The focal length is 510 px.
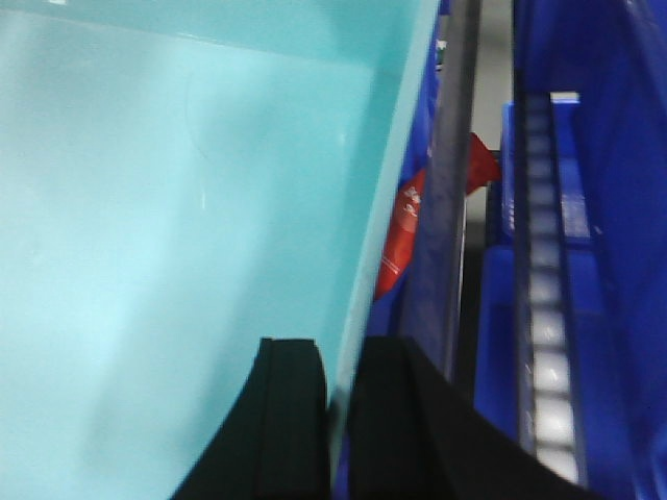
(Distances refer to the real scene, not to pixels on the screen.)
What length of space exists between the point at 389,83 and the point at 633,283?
0.843 ft

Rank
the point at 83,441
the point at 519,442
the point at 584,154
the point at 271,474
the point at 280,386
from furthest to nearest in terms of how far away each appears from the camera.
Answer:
the point at 584,154, the point at 519,442, the point at 83,441, the point at 280,386, the point at 271,474

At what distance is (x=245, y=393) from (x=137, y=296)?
144 mm

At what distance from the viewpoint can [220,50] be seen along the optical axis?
0.238 m

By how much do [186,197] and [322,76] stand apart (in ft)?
0.271

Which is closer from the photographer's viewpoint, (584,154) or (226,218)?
(226,218)

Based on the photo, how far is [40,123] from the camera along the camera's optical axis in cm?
23.4

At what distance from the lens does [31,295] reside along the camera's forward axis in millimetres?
221

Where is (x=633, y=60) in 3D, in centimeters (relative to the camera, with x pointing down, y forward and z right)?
(-12.2, 37.2, 21.6)

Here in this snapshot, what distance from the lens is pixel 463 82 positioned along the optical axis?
1.745ft

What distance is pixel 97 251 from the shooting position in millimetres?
223

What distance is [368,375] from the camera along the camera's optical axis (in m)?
0.102

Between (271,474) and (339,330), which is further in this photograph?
(339,330)

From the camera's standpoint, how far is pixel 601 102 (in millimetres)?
460

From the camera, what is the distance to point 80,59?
0.239 meters

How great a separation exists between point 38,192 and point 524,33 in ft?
1.570

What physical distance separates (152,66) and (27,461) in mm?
175

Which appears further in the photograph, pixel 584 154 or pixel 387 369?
pixel 584 154

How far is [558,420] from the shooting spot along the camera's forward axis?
1.195ft

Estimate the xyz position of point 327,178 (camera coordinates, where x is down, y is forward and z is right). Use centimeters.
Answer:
(-2.3, 22.6, -0.2)

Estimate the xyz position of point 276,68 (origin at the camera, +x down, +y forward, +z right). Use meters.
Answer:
(-0.075, 0.237, -0.025)

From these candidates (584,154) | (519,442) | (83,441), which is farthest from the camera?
(584,154)

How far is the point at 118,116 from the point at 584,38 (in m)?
0.441
